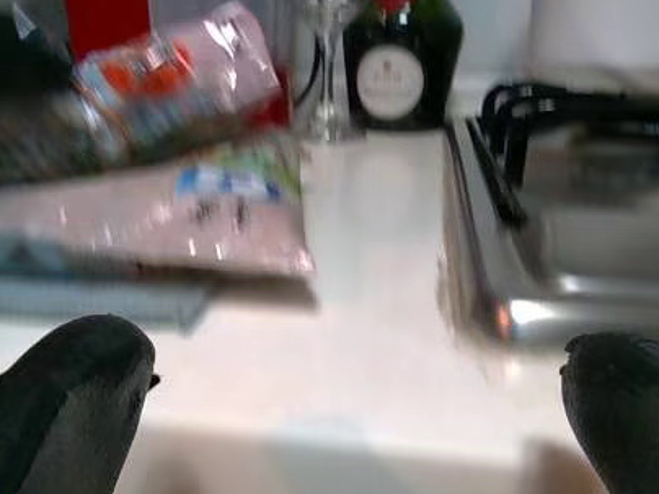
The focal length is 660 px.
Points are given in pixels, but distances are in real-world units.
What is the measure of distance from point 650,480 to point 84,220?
157 millimetres

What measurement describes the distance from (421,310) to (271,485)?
0.077m

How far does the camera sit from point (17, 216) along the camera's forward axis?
18.8cm

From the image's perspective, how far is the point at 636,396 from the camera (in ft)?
0.274

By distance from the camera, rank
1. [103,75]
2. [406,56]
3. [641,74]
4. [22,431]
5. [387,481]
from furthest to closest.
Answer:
[406,56] → [641,74] → [103,75] → [387,481] → [22,431]

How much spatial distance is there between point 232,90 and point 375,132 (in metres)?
0.341

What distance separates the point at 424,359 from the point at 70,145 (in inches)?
5.12

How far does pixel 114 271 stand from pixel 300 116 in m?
0.394

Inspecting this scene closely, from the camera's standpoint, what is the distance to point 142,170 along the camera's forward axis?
0.682 feet

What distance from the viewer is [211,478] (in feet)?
0.438

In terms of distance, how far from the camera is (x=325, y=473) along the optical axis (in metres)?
0.129

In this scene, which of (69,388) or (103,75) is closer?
(69,388)

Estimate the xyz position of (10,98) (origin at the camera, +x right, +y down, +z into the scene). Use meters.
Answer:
(-0.096, -0.044, 0.195)

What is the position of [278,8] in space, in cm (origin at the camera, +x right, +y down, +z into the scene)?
(-4.0, -17.8, 50.3)

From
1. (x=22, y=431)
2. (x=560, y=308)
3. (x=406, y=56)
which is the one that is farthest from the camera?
(x=406, y=56)

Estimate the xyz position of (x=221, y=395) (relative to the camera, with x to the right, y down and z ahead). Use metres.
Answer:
(-0.025, 0.034, 0.145)

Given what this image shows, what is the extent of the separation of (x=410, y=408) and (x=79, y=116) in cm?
14.1

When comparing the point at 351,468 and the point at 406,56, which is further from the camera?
the point at 406,56

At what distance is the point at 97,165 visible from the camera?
0.210m

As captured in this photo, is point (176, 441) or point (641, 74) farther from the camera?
point (641, 74)

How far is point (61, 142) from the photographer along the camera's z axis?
206 millimetres

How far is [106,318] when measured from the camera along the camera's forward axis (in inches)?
3.72

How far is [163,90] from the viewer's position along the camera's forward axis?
0.216 metres
